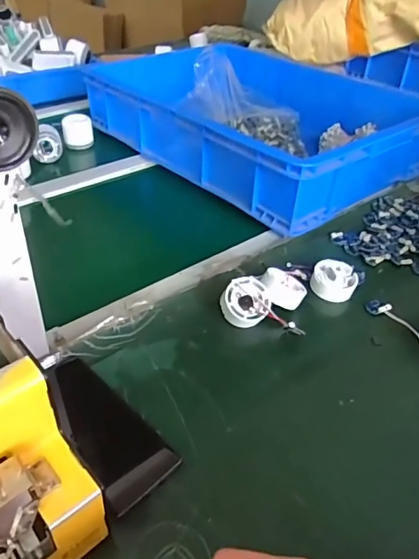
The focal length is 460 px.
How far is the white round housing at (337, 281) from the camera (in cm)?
58.8
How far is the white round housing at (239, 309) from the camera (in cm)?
53.7
